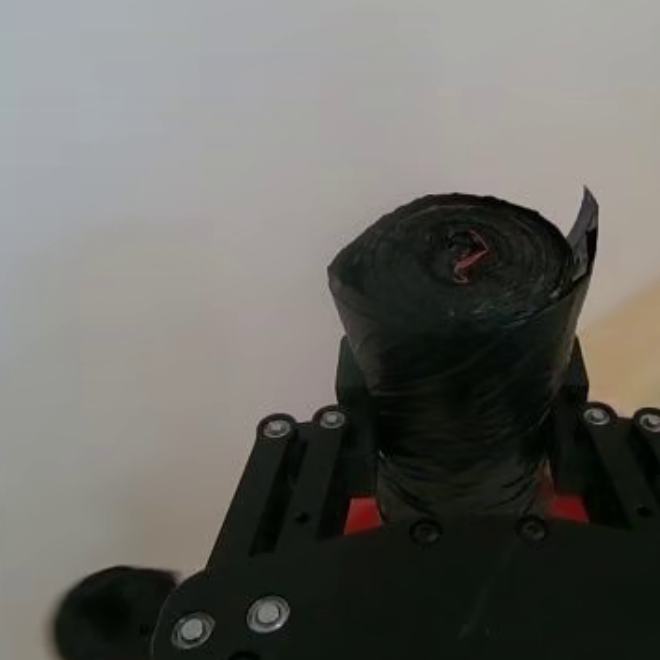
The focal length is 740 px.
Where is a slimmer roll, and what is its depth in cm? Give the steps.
Position in the image: (459, 294)
Edge pixels: (356, 358), (569, 353)
Apparent size = √((569 - 356)² + (358 - 353)²) = 213 px
Actual size ≈ 4.5 cm
Distance from the camera = focal length · actual size / apparent size = 740 · 4.5 / 213 = 15.6 cm
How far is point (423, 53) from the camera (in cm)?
40.9
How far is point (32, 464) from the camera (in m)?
0.31
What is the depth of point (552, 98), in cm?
48.0
